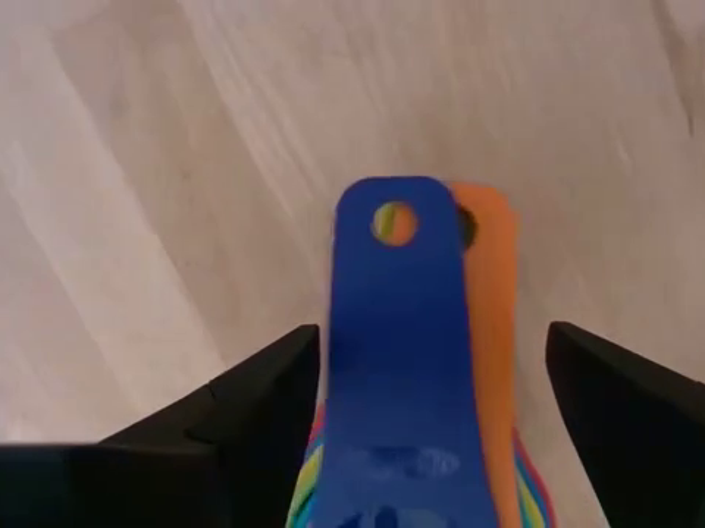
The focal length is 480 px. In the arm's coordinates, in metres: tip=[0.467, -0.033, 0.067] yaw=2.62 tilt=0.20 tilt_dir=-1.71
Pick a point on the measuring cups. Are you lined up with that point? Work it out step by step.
Measuring cups: pixel (413, 365)
Spot straight below the gripper: (438, 351)
Error right in the image ≈ -0.005 m
Error up in the image ≈ -0.001 m
Image right, in the arm's axes = (cos(yaw), sin(yaw)) = (cos(2.62), sin(2.62)) = (-0.867, 0.498)
Image up, in the arm's axes = (-sin(yaw), cos(yaw)) = (-0.498, -0.867)
Move = error right · image right + error up · image up = -0.005 · (-0.867, 0.498) + (-0.001) · (-0.498, -0.867) = (0.005, -0.002) m
New position = tip + move = (0.467, -0.033) + (0.005, -0.002) = (0.472, -0.035) m
Distance to move = √(0.005² + (-0.002)²) = 0.005 m
Lined up (within 0.02 m)? 0.005 < 0.02, so yes
